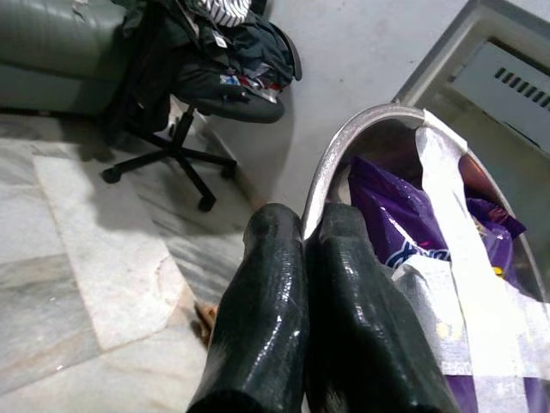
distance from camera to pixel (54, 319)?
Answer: 80.2 cm
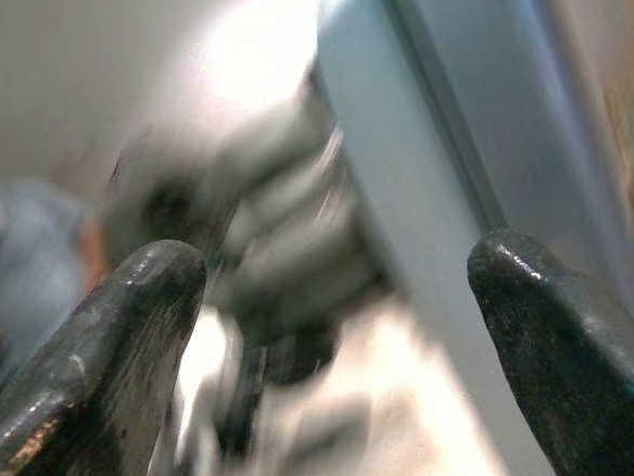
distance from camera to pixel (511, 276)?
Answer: 8.2 cm
